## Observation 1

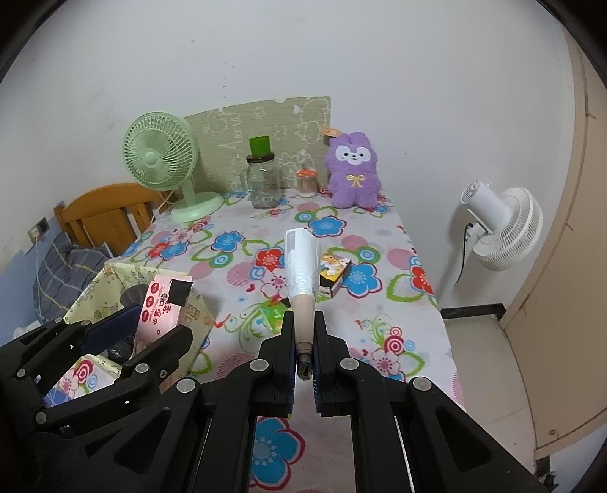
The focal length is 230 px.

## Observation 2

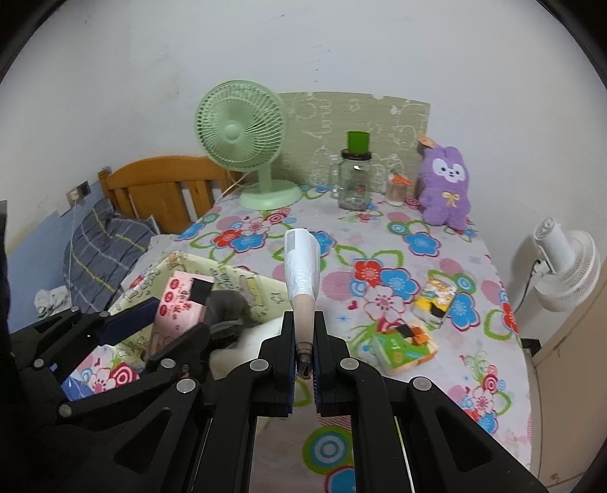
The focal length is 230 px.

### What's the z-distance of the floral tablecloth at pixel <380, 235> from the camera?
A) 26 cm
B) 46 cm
B)

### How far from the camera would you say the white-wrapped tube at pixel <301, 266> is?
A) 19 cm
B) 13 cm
B)

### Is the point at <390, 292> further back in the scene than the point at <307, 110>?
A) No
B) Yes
A)

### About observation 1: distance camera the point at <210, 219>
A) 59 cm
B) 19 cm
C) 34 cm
A)

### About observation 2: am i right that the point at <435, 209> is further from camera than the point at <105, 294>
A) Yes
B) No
B)

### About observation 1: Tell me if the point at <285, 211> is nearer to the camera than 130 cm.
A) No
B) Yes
B)

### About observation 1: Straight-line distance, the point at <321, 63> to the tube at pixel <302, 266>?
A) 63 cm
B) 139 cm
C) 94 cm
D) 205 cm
A)

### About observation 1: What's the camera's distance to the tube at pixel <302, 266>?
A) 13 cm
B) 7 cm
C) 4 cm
A)

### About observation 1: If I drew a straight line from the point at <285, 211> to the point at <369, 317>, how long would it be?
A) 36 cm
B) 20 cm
A)

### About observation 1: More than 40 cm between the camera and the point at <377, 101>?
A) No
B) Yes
B)

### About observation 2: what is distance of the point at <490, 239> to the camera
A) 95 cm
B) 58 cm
B)

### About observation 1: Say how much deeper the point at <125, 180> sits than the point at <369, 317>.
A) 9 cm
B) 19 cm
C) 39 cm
C)

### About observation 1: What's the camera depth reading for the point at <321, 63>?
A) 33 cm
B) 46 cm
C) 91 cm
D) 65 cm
B)

